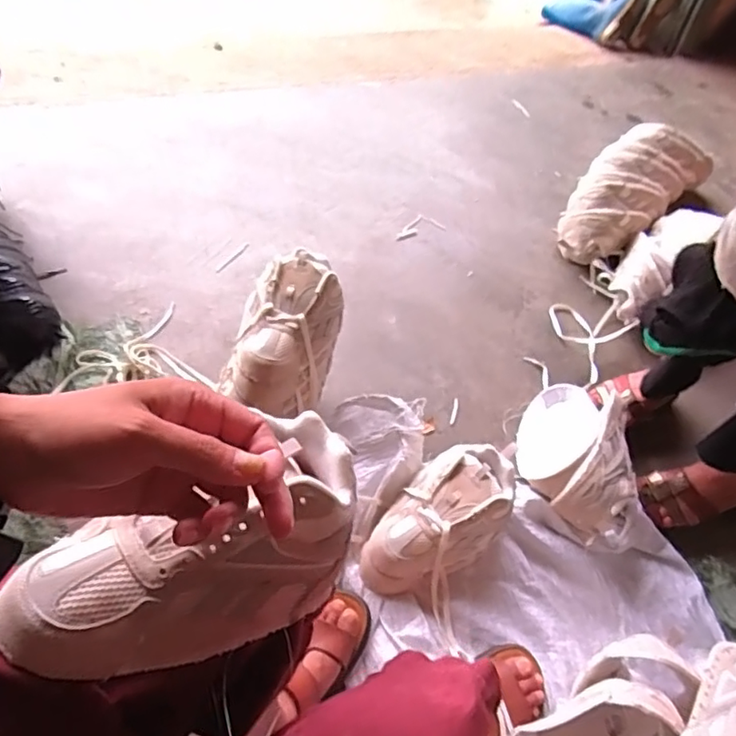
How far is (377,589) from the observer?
818 mm

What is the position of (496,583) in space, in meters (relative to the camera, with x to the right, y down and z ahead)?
(0.191, 0.320, 0.848)

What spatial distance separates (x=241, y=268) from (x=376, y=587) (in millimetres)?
677

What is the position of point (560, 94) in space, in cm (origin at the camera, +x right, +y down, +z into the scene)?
(54.8, -77.7, 162.3)

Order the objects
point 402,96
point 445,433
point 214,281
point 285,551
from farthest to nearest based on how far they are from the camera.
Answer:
point 402,96 > point 214,281 > point 445,433 > point 285,551

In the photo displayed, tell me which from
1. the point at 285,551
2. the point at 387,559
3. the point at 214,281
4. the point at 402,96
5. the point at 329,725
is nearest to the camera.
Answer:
the point at 329,725

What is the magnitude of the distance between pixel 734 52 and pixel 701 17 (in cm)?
15.6

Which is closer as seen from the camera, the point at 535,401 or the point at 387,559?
the point at 387,559

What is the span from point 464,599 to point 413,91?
4.367 ft

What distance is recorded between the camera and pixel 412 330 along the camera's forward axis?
1127 millimetres

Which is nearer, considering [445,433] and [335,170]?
[445,433]

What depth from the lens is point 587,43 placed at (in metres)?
1.822

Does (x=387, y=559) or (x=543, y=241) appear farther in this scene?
(x=543, y=241)

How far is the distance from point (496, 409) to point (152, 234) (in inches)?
30.59

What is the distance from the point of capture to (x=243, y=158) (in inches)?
52.44

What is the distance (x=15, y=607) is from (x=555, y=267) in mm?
1160

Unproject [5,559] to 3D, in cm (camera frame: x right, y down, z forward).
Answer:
(-17.3, 9.2, 27.3)

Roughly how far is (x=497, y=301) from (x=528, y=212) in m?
0.289

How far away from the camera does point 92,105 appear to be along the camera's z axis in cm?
139.0

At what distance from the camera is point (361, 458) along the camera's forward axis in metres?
0.882

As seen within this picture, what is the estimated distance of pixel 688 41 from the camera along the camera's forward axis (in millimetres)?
1773

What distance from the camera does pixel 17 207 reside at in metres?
1.157

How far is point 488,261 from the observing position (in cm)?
125.5
